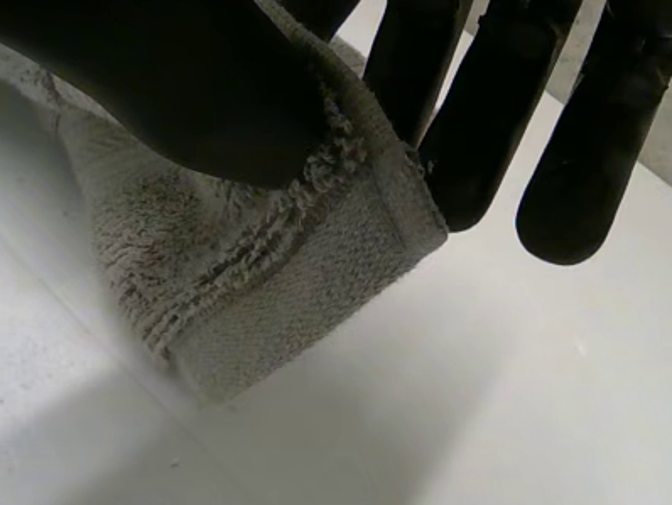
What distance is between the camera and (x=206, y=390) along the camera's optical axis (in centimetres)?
19.4

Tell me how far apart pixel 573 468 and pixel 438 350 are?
6.8 centimetres

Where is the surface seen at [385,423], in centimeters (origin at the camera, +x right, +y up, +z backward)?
(1.7, -5.7, -22.4)

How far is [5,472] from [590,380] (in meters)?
0.239

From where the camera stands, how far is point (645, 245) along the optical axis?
1.516 feet

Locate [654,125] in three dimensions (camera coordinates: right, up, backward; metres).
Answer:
(0.289, 0.115, -0.593)

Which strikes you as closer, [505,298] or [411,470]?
[411,470]

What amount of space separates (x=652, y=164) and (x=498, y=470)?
0.465m

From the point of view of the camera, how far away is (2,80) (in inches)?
9.39

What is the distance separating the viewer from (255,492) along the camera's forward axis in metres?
0.185

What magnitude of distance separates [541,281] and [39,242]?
0.240 metres

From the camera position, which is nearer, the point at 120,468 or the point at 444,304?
the point at 120,468

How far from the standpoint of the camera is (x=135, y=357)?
0.632 feet

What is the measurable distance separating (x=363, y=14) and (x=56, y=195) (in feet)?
1.254

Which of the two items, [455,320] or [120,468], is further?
[455,320]

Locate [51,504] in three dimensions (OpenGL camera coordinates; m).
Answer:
(-0.068, -0.060, -0.160)

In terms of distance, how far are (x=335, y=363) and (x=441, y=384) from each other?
0.045 metres

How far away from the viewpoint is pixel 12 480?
0.160 m

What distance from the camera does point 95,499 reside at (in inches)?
6.49

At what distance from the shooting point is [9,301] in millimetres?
187

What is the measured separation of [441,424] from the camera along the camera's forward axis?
23.5cm
